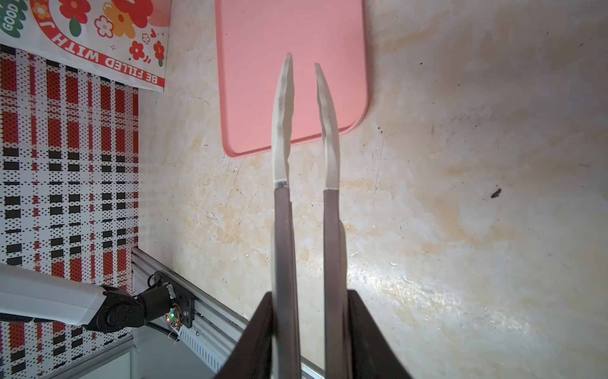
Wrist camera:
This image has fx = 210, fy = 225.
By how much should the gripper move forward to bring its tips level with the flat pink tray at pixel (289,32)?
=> 29.5 cm
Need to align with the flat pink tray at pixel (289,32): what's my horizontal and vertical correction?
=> left by 2.2 cm, up by 13.2 cm
